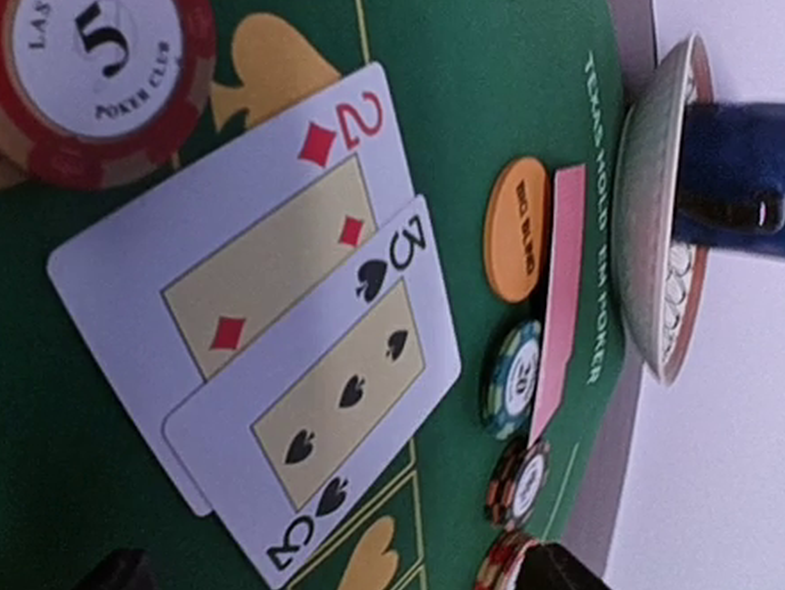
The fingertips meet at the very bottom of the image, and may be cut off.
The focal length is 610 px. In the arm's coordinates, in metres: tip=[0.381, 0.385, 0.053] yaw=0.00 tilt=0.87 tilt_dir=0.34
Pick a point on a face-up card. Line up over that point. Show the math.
Face-up card: at (308, 416)
Going straight down, the gripper lands at: (210, 513)
Gap right in the image ≈ 0.028 m
Gap up in the image ≈ 0.014 m
Image right, in the arm's axes = (cos(yaw), sin(yaw)) = (cos(0.00), sin(0.00)) = (1.000, 0.000)
Image up, in the arm's axes = (-sin(yaw), cos(yaw)) = (0.000, 1.000)
Move = gap right * image right + gap up * image up = 0.028 * (1.000, 0.000) + 0.014 * (0.000, 1.000) = (0.028, 0.014) m
Goal = tip + move = (0.381, 0.385) + (0.028, 0.014) = (0.409, 0.399) m
Distance to move = sqrt(0.028^2 + 0.014^2) = 0.031 m
Lined up before moving (within 0.02 m)? 0.031 >= 0.02, so no
